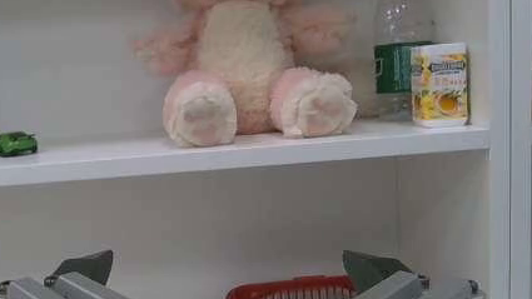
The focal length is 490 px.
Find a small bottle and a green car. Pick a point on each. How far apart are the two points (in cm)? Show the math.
Small bottle: at (403, 24), depth ≈ 52.9 cm
Green car: at (10, 143), depth ≈ 52.3 cm
Gap across the image ≈ 44.1 cm
Depth gap = 52.9 − 52.3 = 0.6 cm
Distance = √(gap across the image² + depth gap²) = √(44.1² + 0.6²) = 44.1 cm
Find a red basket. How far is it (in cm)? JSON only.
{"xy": [311, 289], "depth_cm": 70.5}
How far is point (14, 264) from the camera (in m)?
0.723
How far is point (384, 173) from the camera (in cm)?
69.4
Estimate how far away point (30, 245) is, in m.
0.719
